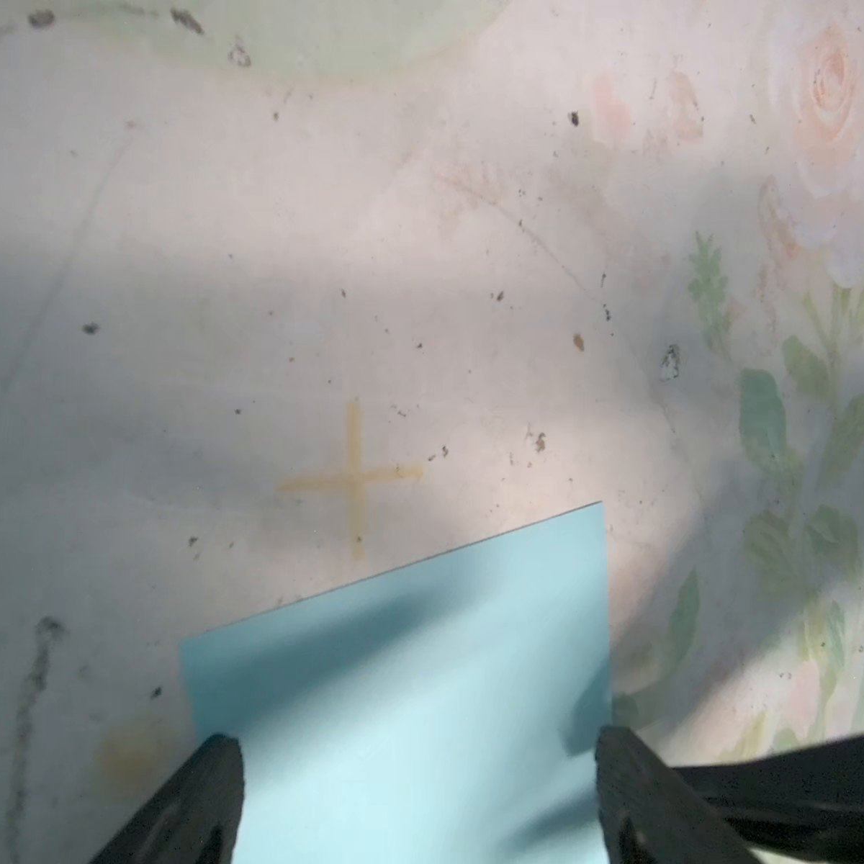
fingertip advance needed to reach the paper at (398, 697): 1.6cm.
